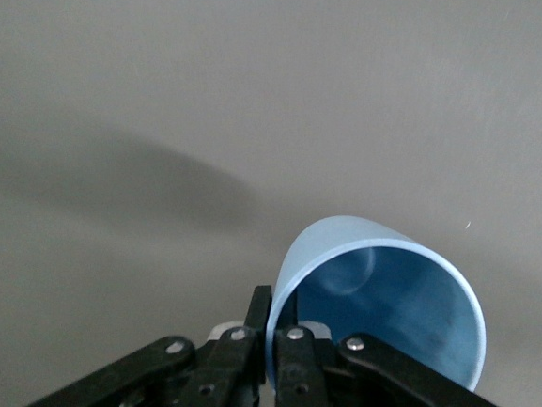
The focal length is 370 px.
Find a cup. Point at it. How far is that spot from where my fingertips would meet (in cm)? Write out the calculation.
Where the fingertips would meet: at (276, 323), depth ≈ 16.4 cm
Cup: at (391, 285), depth ≈ 19.7 cm
Forward = object depth − fingertip depth = 19.7 − 16.4 = 3.3 cm
Right of the fingertips ≈ 6.0 cm
Down from the fingertips ≈ -0.8 cm
Straight-line distance = √(forward² + right² + down²) = √(3.3² + 6.0² + (-0.8)²) = 6.9 cm
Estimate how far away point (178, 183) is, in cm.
31.9
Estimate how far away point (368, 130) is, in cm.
33.6
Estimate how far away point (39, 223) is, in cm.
30.8
